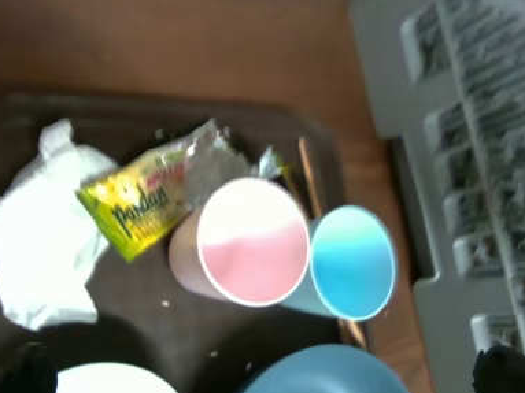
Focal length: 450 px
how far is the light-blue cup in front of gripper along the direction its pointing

200 millimeters

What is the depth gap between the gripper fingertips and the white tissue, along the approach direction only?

162 millimeters

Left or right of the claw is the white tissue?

left

